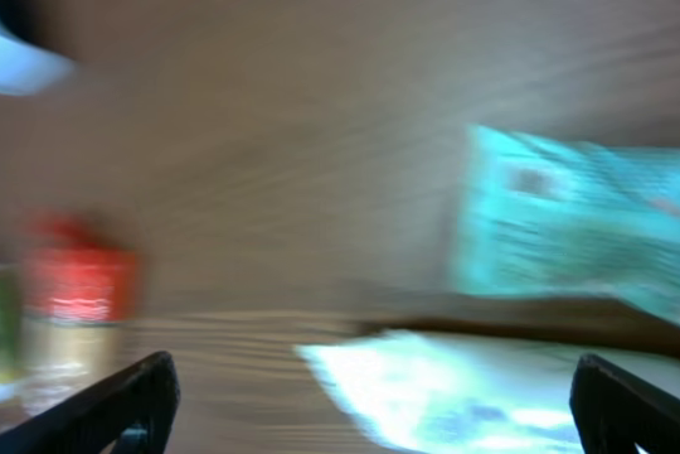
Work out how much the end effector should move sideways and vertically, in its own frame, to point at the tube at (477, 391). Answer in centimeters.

Right 5.7 cm and down 10.3 cm

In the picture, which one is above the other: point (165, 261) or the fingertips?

Point (165, 261)

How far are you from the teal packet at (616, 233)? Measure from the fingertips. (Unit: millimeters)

~170 mm

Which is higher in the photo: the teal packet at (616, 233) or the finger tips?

The teal packet at (616, 233)

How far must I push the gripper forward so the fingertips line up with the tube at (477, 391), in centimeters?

~9.3 cm

